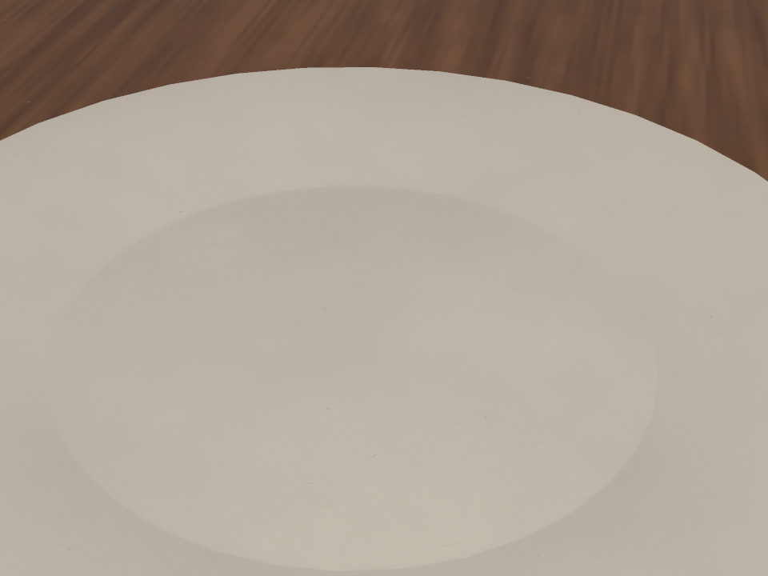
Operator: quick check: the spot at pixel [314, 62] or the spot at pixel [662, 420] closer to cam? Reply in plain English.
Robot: Of the spot at pixel [314, 62] and the spot at pixel [662, 420], the shallower in depth is the spot at pixel [662, 420].
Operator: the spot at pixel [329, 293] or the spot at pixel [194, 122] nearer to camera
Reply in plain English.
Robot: Measured from the camera, the closer of the spot at pixel [329, 293] and the spot at pixel [194, 122] is the spot at pixel [329, 293].
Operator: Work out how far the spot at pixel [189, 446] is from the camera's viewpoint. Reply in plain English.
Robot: In camera coordinates, the spot at pixel [189, 446] has a depth of 22.4 cm.
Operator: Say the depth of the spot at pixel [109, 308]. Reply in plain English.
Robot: The spot at pixel [109, 308] has a depth from the camera of 26.0 cm.
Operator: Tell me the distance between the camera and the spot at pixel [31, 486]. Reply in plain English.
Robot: The spot at pixel [31, 486] appears at a camera distance of 20.9 cm.
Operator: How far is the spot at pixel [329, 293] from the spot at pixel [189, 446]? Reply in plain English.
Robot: The spot at pixel [189, 446] lies at a distance from the spot at pixel [329, 293] of about 5.8 cm.
